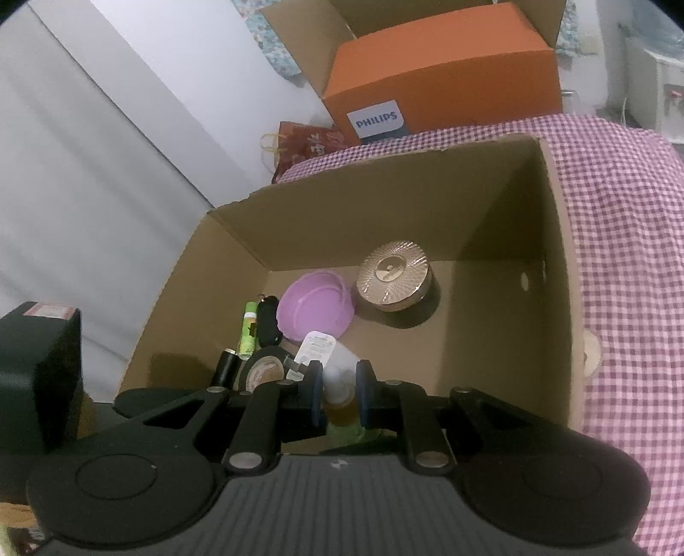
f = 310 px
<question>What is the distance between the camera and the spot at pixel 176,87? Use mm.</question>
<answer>718</answer>
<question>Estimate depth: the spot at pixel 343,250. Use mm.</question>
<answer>289</answer>
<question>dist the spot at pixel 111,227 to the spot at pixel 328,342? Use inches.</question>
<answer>42.3</answer>
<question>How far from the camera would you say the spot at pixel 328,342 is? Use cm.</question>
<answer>21.3</answer>
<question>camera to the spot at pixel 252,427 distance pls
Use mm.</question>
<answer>69</answer>
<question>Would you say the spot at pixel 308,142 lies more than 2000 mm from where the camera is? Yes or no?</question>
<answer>No.</answer>
